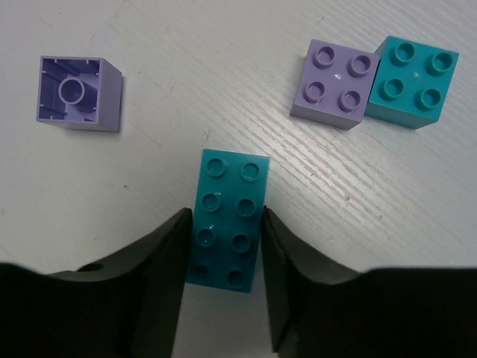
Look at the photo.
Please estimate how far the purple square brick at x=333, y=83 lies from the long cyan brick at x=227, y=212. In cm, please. Looks like 7.4 cm.
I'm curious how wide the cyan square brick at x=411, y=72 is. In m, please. Somewhere near 0.030 m.
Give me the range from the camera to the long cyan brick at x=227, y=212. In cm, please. 13.0 cm, roughly.
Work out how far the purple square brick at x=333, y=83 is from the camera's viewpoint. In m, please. 0.129 m, roughly.
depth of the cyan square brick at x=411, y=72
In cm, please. Roughly 12.6 cm from the viewpoint.
